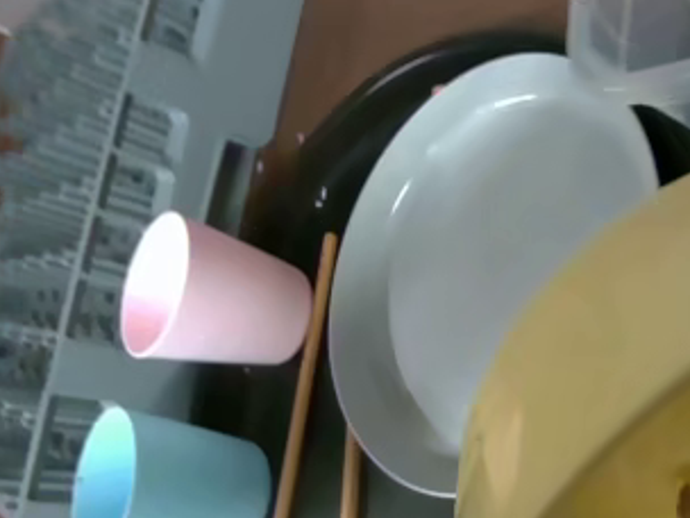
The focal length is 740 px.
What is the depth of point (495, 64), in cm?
32.4
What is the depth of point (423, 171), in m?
0.366
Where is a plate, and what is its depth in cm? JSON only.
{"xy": [516, 166], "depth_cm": 32.8}
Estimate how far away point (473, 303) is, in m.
0.328
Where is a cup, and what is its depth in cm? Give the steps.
Position in the image: (173, 478)
Opposite edges: (76, 485), (268, 485)
Apparent span = 268 - 76 = 192 px
Physical span ≈ 10.3 cm
Depth = focal length × physical span / apparent span = 740 × 10.3 / 192 = 39.7 cm
